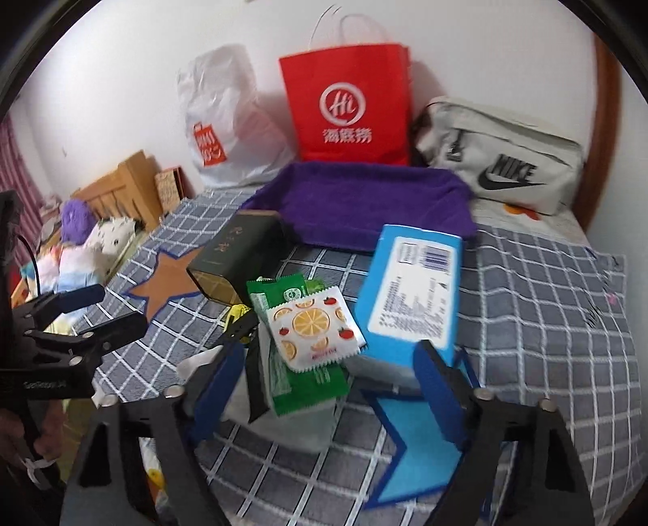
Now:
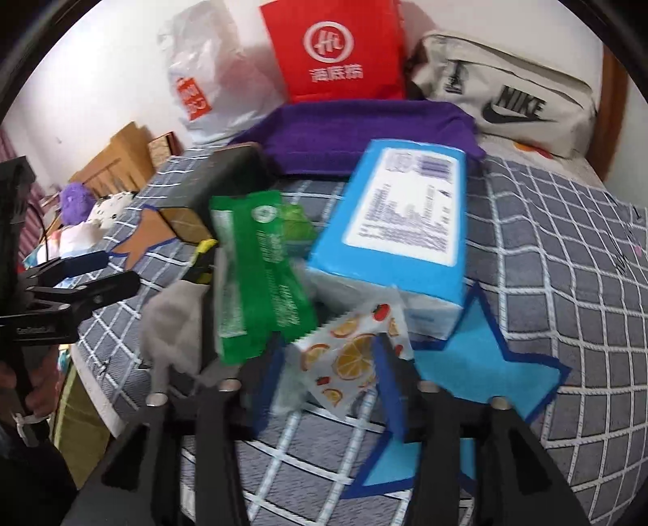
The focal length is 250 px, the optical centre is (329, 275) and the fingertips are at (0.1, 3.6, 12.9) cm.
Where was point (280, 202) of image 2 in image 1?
[304, 282]
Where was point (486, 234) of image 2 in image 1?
[474, 305]
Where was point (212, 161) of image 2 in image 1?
[236, 226]
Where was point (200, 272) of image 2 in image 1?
[237, 337]
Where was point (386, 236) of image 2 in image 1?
[398, 325]
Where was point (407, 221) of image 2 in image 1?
[414, 312]
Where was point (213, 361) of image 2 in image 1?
[263, 414]
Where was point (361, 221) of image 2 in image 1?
[380, 311]
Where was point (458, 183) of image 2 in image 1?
[454, 271]
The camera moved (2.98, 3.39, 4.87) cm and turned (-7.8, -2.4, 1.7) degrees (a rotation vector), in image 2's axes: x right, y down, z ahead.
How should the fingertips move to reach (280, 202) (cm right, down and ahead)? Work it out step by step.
Match in image 1: (304, 282)
Lens distortion: too large to triangulate
Depth ≈ 18.6 cm
Right of the camera ≈ -3.8 cm
Down from the camera ≈ -5.7 cm
From the fingertips = (right, down, depth) − fingertips = (-3.8, -5.7, 18.6) − (0.1, 3.6, 12.9) = (-3.9, -9.3, 5.7) cm
Would the fingertips close on that exact spot? no
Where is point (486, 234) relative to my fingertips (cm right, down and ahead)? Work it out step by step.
Match in image 1: (474, 305)
Lens distortion: too large to triangulate
Depth ≈ 19.4 cm
Right of the camera ≈ 14.4 cm
Down from the camera ≈ -3.8 cm
From the fingertips = (right, down, depth) − fingertips = (14.4, -3.8, 19.4) − (0.1, 3.6, 12.9) = (14.3, -7.4, 6.5) cm
Would the fingertips close on that exact spot? no
